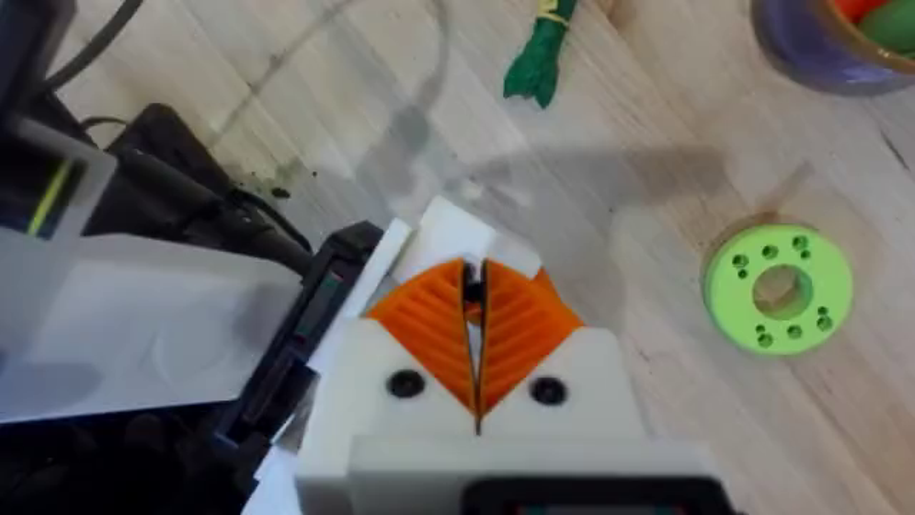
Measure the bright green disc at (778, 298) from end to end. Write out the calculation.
True size ~ 8.7 cm
Edges: (778, 225), (778, 354)
Size in the image = 354 - 225 = 129 px
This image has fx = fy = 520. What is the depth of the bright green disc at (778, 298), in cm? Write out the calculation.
Depth = focal length * true size / size in the image = 520 * 8.7 / 129 = 35.1 cm
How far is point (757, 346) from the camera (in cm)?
35.4
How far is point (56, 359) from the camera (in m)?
0.142
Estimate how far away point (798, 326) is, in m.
0.351
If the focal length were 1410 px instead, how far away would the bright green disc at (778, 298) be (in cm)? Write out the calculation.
Depth = focal length * true size / size in the image = 1410 * 8.7 / 129 = 95.1 cm
